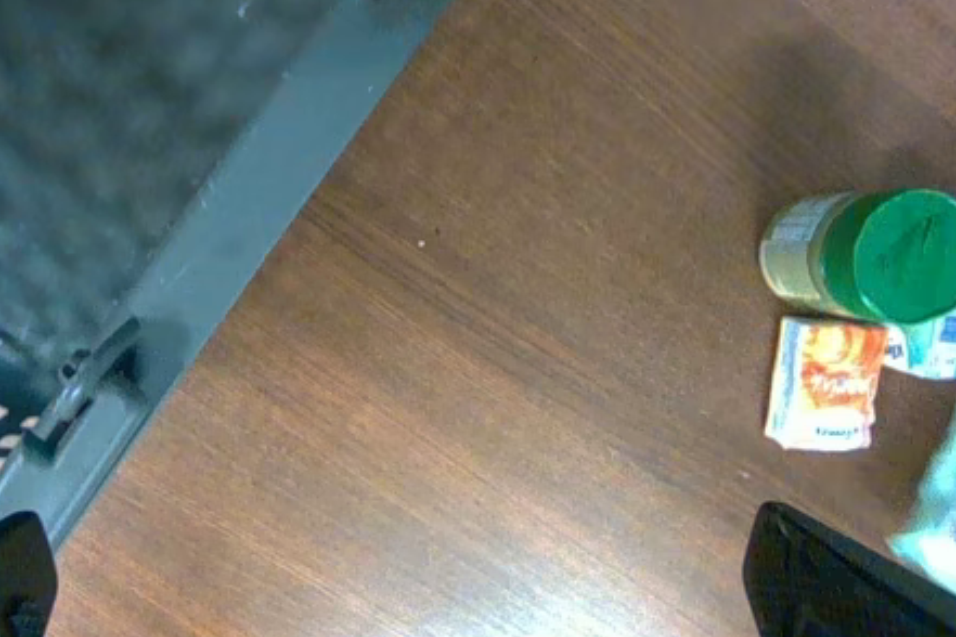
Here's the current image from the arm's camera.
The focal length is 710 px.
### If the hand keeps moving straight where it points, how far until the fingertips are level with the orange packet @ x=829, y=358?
10.8 inches or so.

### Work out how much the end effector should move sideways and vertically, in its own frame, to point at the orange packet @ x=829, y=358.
Go 9.6 inches right and 5.3 inches down.

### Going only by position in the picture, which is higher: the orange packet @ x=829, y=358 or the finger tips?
The orange packet @ x=829, y=358 is higher in the picture.

